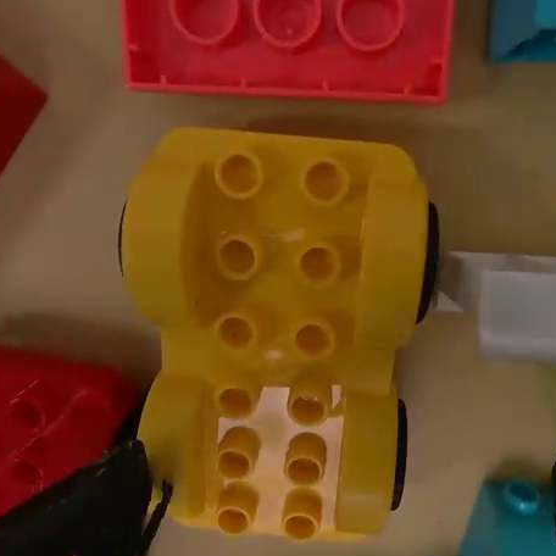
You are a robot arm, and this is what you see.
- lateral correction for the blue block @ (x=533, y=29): right
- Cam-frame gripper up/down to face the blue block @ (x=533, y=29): up
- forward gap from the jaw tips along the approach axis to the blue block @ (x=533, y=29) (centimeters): 2.0
